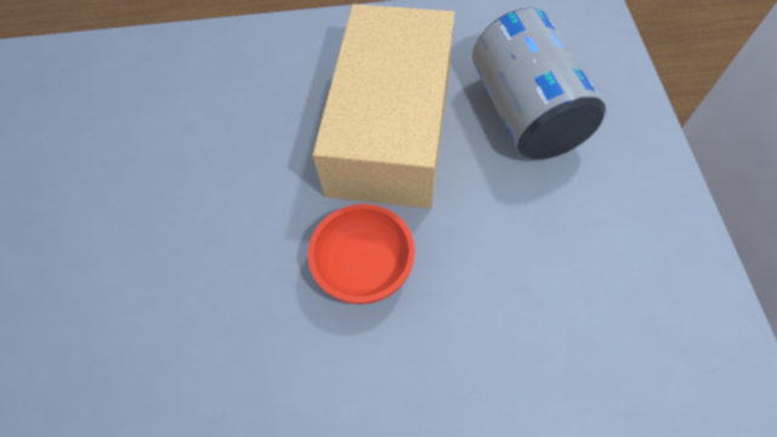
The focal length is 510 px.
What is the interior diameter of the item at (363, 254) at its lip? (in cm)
7.1
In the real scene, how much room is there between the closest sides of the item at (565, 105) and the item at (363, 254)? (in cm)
11.3
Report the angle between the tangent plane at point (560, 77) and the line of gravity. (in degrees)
90
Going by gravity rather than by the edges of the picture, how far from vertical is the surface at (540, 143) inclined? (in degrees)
0
